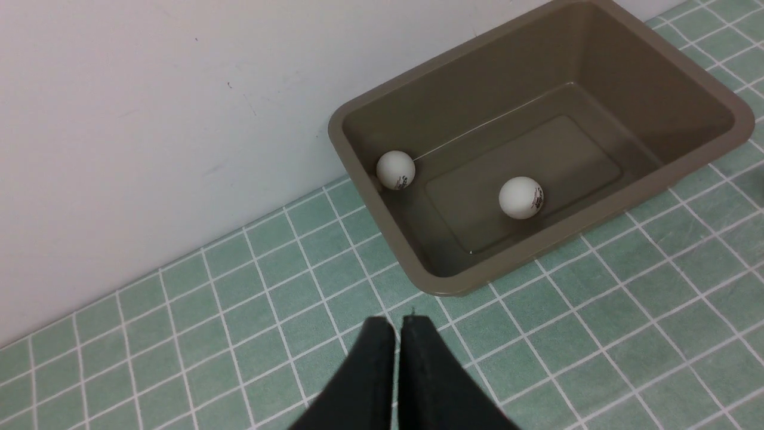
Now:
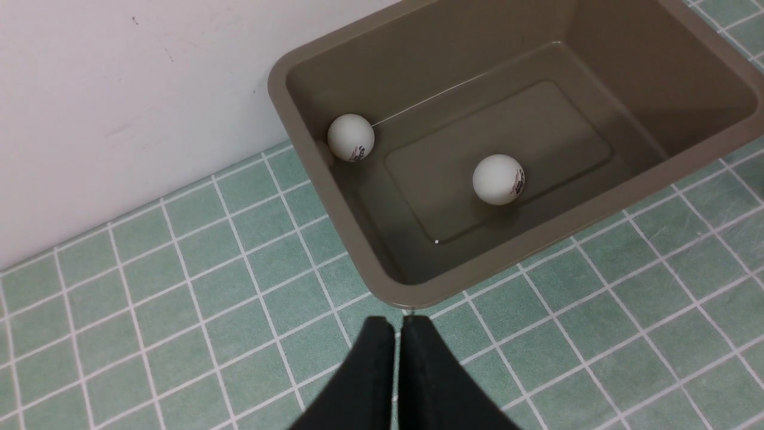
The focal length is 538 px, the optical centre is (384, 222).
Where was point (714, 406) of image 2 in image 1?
[719, 382]
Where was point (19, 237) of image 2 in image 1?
[133, 260]
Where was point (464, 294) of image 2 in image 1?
[493, 290]
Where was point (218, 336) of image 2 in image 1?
[291, 334]
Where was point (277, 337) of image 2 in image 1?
[339, 333]
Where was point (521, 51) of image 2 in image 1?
[539, 91]
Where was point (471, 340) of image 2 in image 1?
[502, 332]
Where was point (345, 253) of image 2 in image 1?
[393, 263]
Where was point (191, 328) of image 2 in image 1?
[270, 328]
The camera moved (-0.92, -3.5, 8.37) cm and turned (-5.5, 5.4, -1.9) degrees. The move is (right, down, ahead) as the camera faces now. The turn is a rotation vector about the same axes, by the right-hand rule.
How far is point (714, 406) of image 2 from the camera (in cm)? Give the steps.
In image 1: (719, 382)
Lens distortion: small
Corrected for the turn = (719, 382) rotated by (5.5, -5.4, 1.9) degrees = (641, 330)
Parallax in y = 330 - 406 = -76 px
Pixels from centre = 330 - 222 = 108 px
Depth = (focal length · move down - pixels from centre · move ahead) / parallax = (538 · (-3.5) - 108 · 8.37) / (-76) = (-1883 - 903.96) / (-76) = -2786.96 / (-76) = 36.7 cm
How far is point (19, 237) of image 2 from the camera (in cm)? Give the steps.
In image 1: (133, 260)
Lens distortion: small
Corrected for the turn = (133, 260) rotated by (5.5, -5.4, 1.9) degrees = (68, 199)
Parallax in x = 68 - 19 = 49 px
Pixels from centre = 68 - 384 = -316 px
Depth = (focal length · move right - pixels from centre · move ahead) / parallax = (538 · (-0.92) - (-316) · 8.37) / 49 = (-494.96 - (-2644.92)) / 49 = 2149.96 / 49 = 43.9 cm
